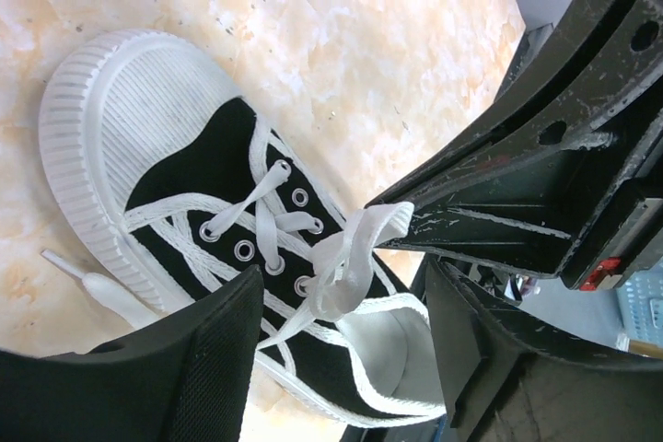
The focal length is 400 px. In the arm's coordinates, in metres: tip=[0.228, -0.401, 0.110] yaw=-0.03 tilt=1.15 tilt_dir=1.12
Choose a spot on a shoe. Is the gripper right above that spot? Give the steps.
Shoe: pixel (192, 200)
Going straight down, the gripper lands at: (309, 272)
Error right in the image: about -0.042 m
Error up in the image: about 0.029 m
Image right, in the arm's axes = (cos(yaw), sin(yaw)) = (cos(-0.03), sin(-0.03)) = (1.000, -0.030)
Image up, in the arm's axes = (-sin(yaw), cos(yaw)) = (0.030, 1.000)
Move = error right * image right + error up * image up = -0.042 * (1.000, -0.030) + 0.029 * (0.030, 1.000) = (-0.041, 0.030) m
Goal = tip + move = (0.228, -0.401) + (-0.041, 0.030) = (0.187, -0.371) m
Length of the move = sqrt((-0.041)^2 + 0.030^2) = 0.051 m
Lined up (within 0.02 m)? 0.051 >= 0.02, so no
